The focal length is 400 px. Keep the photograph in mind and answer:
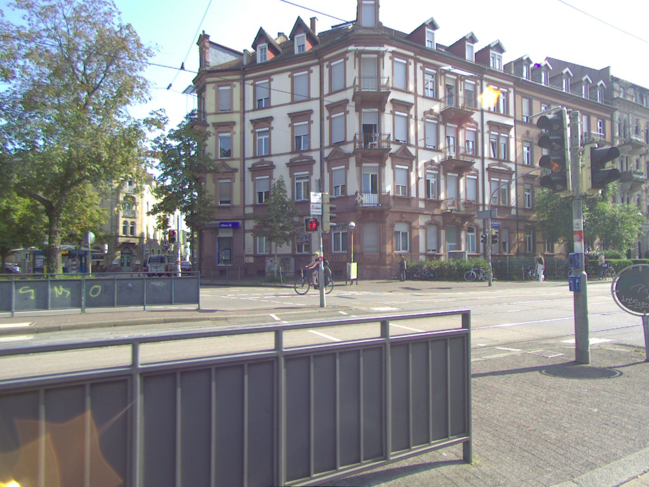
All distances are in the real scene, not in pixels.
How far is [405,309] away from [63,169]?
14889 millimetres

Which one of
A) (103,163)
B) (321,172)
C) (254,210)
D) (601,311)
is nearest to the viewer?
(601,311)

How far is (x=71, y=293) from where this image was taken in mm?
9834

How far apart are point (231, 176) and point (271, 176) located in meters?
6.48

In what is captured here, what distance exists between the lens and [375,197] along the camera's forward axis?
1068 inches

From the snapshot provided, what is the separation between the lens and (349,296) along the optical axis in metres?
13.9

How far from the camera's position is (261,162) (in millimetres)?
30617

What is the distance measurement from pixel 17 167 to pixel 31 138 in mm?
3284

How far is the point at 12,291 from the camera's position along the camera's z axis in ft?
30.5

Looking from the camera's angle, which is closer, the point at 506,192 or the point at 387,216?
the point at 387,216

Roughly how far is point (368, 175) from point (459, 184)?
8.16m

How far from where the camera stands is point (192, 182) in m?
28.6

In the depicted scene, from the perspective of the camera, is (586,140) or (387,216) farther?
(387,216)

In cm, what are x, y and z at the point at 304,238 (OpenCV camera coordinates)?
(-149, -33, 2940)

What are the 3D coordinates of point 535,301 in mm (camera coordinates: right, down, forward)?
(6713, 1780, 12818)

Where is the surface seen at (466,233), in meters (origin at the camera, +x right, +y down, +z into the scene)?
(11.06, -0.74, 31.27)

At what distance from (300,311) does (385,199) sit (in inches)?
694

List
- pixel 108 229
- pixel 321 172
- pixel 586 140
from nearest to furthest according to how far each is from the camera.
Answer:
pixel 586 140 < pixel 321 172 < pixel 108 229

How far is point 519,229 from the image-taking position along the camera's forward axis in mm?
33962

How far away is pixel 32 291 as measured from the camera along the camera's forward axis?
31.1 feet

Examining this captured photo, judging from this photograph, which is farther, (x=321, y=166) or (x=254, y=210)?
(x=254, y=210)

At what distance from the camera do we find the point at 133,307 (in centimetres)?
1056

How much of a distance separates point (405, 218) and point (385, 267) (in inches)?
148
